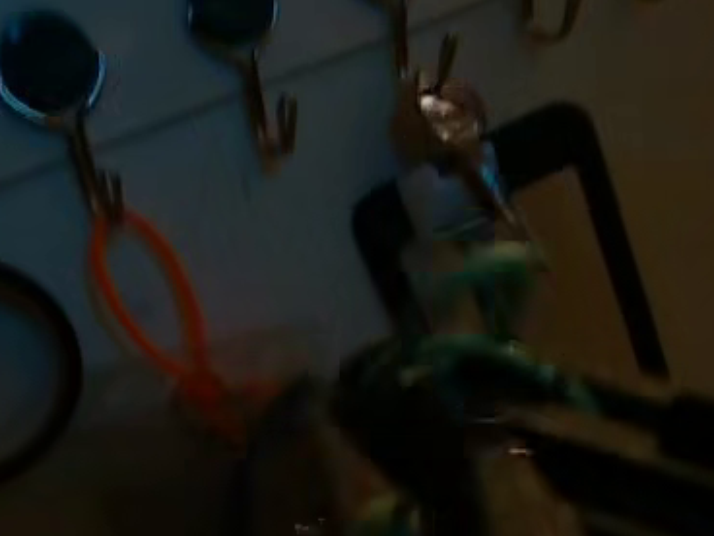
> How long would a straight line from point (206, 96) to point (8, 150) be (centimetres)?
4 cm
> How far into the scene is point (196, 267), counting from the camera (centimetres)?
16 cm
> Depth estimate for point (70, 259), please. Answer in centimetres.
15 cm
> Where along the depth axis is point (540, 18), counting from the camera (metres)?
0.19 m
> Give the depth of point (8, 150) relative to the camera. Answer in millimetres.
138 mm
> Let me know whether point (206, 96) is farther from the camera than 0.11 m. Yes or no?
Yes
